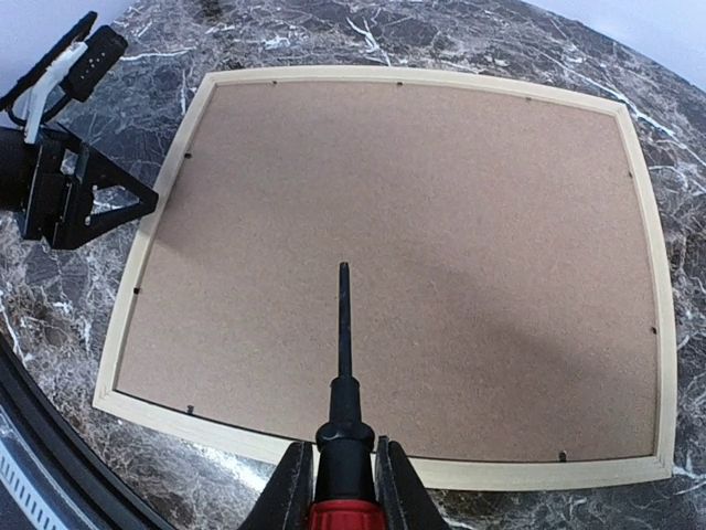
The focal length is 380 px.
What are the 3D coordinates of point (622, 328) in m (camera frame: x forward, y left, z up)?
(0.224, -0.206, -0.046)

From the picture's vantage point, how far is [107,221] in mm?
227

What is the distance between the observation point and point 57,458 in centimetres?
24.5

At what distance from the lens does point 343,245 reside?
0.268 metres

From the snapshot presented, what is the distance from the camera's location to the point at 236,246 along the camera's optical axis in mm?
277

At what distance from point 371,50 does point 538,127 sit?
0.658ft

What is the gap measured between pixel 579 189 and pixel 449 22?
268mm

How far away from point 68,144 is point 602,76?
54.5 centimetres

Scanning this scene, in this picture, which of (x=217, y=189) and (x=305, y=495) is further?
(x=217, y=189)

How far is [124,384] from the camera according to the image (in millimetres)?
247

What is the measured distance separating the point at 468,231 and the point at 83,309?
13.45 inches

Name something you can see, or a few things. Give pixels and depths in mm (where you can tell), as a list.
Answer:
- board (441, 222): 266 mm
- screwdriver (344, 331)

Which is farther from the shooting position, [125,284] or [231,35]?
[231,35]

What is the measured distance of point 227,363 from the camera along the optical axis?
0.807 feet

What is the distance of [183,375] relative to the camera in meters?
0.246

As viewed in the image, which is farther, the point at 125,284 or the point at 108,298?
the point at 108,298

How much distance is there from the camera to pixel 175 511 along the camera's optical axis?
0.226 meters

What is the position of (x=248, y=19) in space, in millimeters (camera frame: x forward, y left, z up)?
(425, 127, 332)
